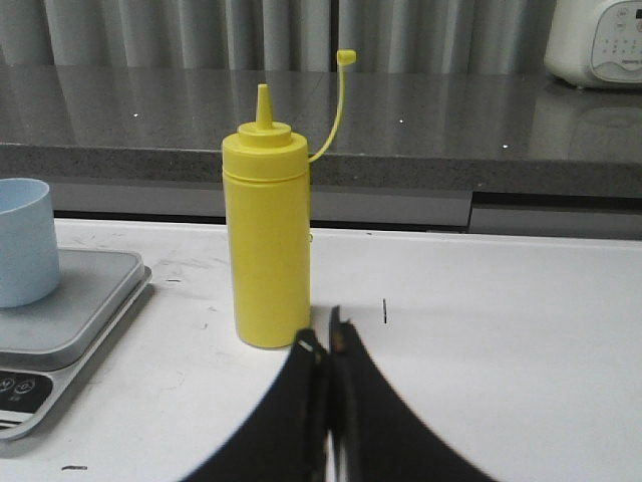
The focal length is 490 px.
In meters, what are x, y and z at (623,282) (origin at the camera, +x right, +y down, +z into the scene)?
(0.299, 0.052, 0.489)

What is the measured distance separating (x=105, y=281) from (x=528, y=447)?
0.342 m

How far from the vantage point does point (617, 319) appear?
43.4 cm

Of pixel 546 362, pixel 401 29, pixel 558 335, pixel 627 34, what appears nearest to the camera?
pixel 546 362

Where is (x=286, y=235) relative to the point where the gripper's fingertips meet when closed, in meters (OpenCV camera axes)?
(-0.026, -0.028, 0.237)

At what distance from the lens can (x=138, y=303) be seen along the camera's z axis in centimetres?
45.5

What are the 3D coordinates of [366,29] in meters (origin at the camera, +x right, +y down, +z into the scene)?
(0.108, -0.442, 1.101)

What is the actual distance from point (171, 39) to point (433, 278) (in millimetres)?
945

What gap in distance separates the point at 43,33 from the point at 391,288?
1143 mm

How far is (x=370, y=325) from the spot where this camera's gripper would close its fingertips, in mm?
317

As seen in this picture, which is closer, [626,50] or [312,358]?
[312,358]

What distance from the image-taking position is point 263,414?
78mm

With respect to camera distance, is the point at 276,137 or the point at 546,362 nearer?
the point at 276,137

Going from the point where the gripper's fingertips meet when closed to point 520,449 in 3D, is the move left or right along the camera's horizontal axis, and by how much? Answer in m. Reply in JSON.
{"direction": "right", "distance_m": 0.123}

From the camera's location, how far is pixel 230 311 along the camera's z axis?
44.5 cm

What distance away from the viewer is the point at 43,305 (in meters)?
0.387

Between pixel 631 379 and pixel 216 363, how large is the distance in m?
0.311

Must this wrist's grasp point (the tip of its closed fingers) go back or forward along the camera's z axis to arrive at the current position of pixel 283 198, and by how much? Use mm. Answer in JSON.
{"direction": "forward", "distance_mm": 222}

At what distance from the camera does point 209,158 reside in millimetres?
564

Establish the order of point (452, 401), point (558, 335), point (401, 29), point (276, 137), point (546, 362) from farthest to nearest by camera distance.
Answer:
point (401, 29)
point (558, 335)
point (546, 362)
point (452, 401)
point (276, 137)

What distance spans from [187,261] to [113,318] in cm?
13.4

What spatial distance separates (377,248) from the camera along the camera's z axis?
0.554 m

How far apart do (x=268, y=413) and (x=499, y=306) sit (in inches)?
16.32

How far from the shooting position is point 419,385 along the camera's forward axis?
36.3 centimetres

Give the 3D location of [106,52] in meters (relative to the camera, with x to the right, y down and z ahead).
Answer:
(-0.510, -0.426, 1.203)

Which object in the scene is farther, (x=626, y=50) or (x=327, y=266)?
(x=626, y=50)

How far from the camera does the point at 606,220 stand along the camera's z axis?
0.569 metres
